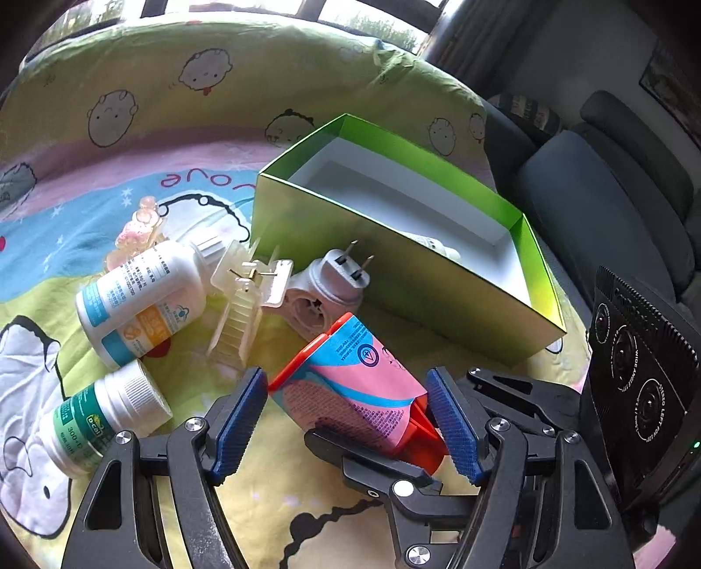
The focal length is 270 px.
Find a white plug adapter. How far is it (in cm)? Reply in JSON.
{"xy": [327, 291], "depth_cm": 15.0}
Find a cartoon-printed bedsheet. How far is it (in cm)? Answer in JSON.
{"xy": [169, 109], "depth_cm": 23.2}
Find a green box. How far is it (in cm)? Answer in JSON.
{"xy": [351, 180], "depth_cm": 31.2}
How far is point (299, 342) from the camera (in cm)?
17.6
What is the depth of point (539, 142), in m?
0.693
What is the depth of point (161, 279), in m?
0.114
